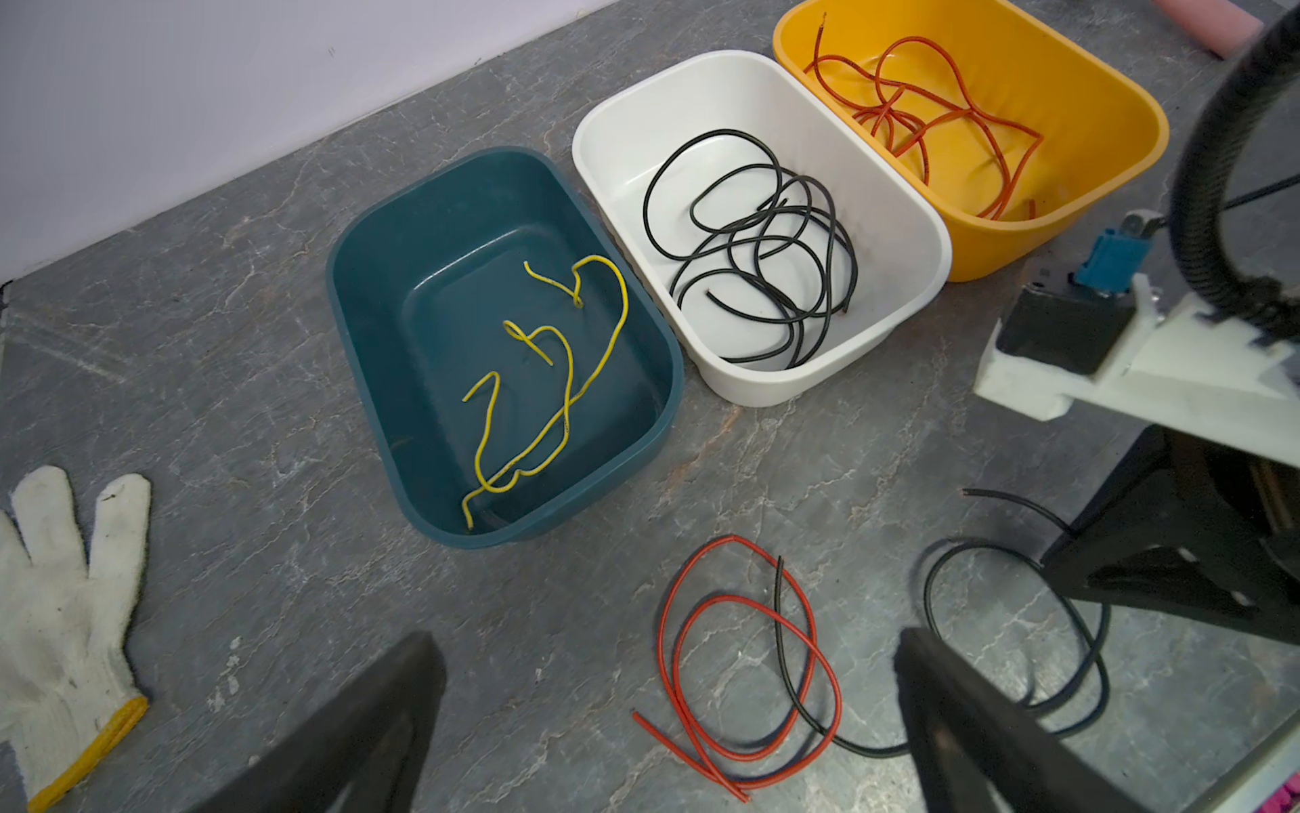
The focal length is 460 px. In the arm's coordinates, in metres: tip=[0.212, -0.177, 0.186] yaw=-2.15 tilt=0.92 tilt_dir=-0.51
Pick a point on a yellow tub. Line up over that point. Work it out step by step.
Yellow tub: pixel (1098, 141)
Where the gripper would land: (681, 649)
Offset right in the picture: about 0.294 m
Offset up in the picture: about 0.288 m
Picture right, in the arm's axes = (cos(yaw), sin(yaw)) = (cos(-2.15), sin(-2.15)) = (-0.547, -0.837)
Picture up, in the arm's axes = (-sin(yaw), cos(yaw)) = (0.837, -0.547)
Move = offset right * picture right + offset up * picture up = 0.294 * (-0.547, -0.837) + 0.288 * (0.837, -0.547) = (0.080, -0.404) m
Target = tip + move = (0.212, -0.177) + (0.080, -0.404) = (0.292, -0.581) m
Distance to move = sqrt(0.080^2 + (-0.404)^2) = 0.412 m
Lined up already (within 0.02 m)? 0.412 >= 0.02, so no
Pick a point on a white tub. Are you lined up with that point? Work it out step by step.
White tub: pixel (759, 383)
Where the gripper would land: (681, 649)
Offset right in the picture: about 0.046 m
Offset up in the picture: about 0.117 m
Picture right, in the arm's axes = (cos(yaw), sin(yaw)) = (cos(-2.15), sin(-2.15)) = (-0.547, -0.837)
Picture up, in the arm's axes = (-sin(yaw), cos(yaw)) = (0.837, -0.547)
Move = offset right * picture right + offset up * picture up = 0.046 * (-0.547, -0.837) + 0.117 * (0.837, -0.547) = (0.073, -0.103) m
Target = tip + move = (0.212, -0.177) + (0.073, -0.103) = (0.285, -0.280) m
Distance to move = sqrt(0.073^2 + (-0.103)^2) = 0.126 m
Lined up (within 0.02 m)? 0.126 >= 0.02, so no
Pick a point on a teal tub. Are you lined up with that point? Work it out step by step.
Teal tub: pixel (366, 295)
Where the gripper would land: (681, 649)
Offset right in the picture: about -0.212 m
Offset up in the picture: about 0.207 m
Picture right, in the arm's axes = (cos(yaw), sin(yaw)) = (cos(-2.15), sin(-2.15)) = (-0.547, -0.837)
Picture up, in the arm's axes = (-sin(yaw), cos(yaw)) = (0.837, -0.547)
Move = offset right * picture right + offset up * picture up = -0.212 * (-0.547, -0.837) + 0.207 * (0.837, -0.547) = (0.289, 0.064) m
Target = tip + move = (0.212, -0.177) + (0.289, 0.064) = (0.501, -0.113) m
Distance to move = sqrt(0.289^2 + 0.064^2) = 0.296 m
Lined up (within 0.02 m)? 0.296 >= 0.02, so no
